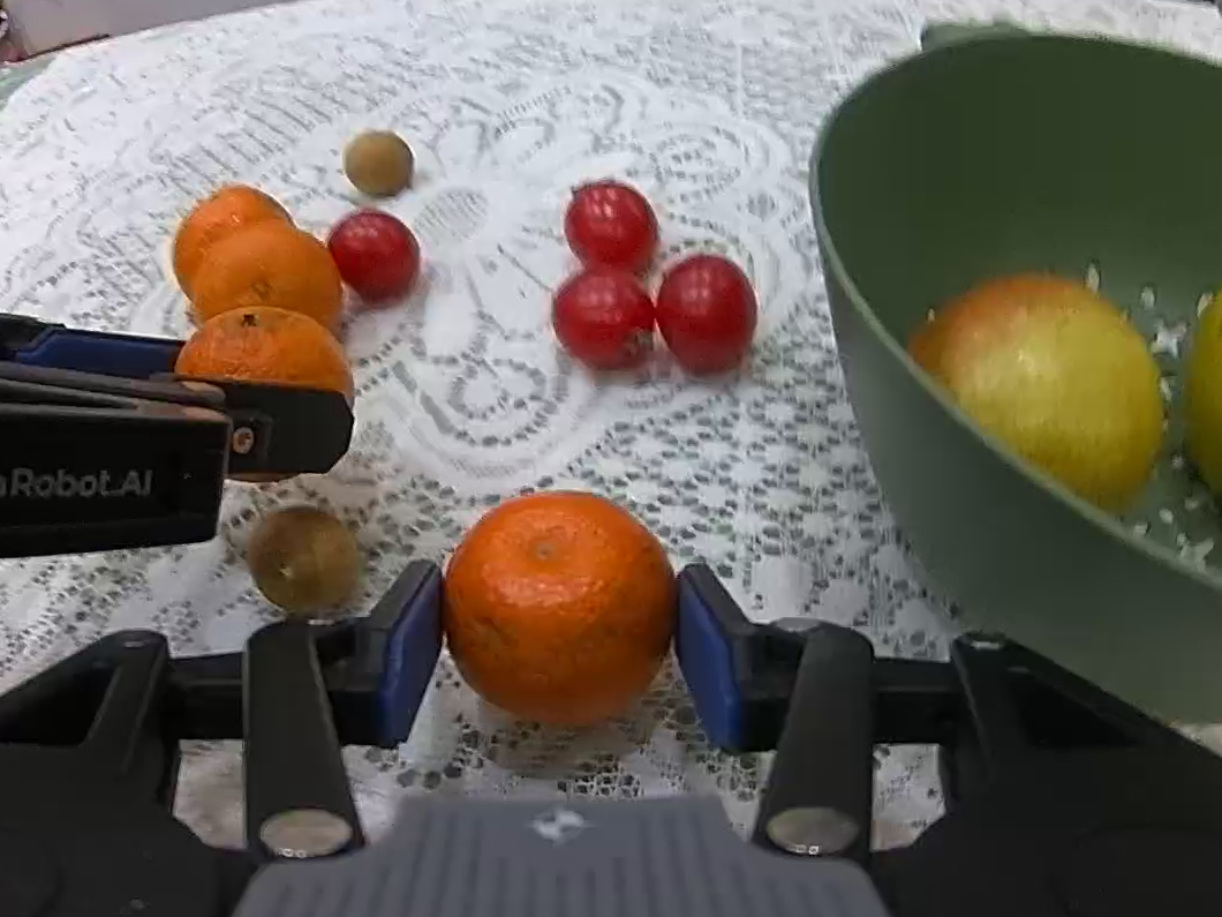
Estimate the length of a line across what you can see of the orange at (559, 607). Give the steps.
Actual size ≈ 4.0 cm
Edges: (559, 493), (559, 726)
Apparent size = 726 − 493 = 233 px
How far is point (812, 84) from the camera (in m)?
0.366
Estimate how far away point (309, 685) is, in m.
0.083
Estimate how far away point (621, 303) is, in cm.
23.9
